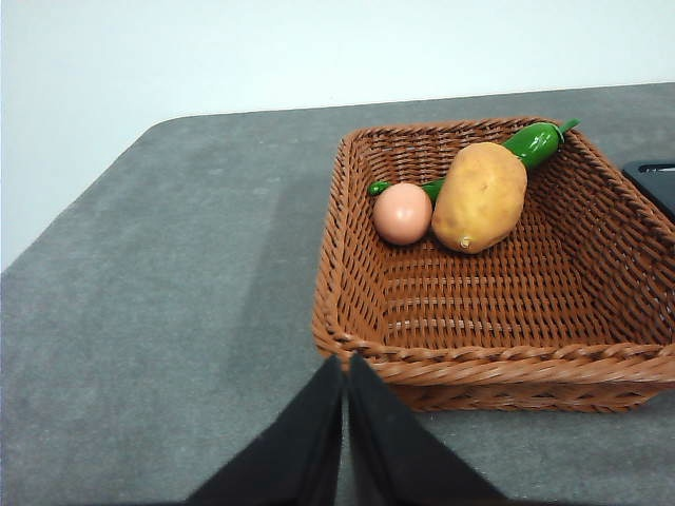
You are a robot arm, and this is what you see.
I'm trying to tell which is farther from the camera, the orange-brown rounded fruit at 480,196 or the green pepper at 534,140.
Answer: the green pepper
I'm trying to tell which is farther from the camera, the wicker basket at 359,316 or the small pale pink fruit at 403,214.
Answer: the small pale pink fruit
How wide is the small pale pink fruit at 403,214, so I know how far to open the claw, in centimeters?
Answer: around 4.1 cm
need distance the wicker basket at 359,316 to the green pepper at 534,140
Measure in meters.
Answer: around 0.221 m
